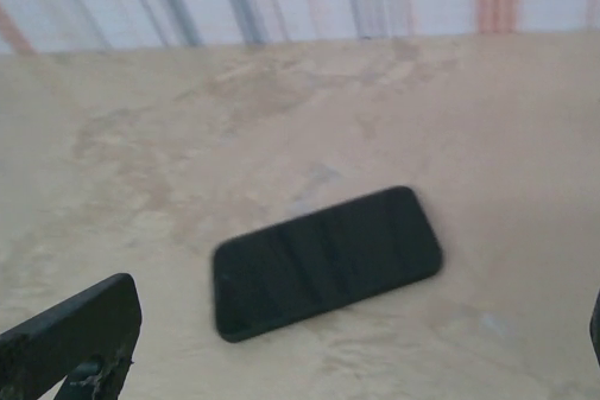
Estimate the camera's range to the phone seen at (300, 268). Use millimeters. It's 306 mm away.
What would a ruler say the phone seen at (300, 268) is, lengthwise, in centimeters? Roughly 14.8 cm at its longest.
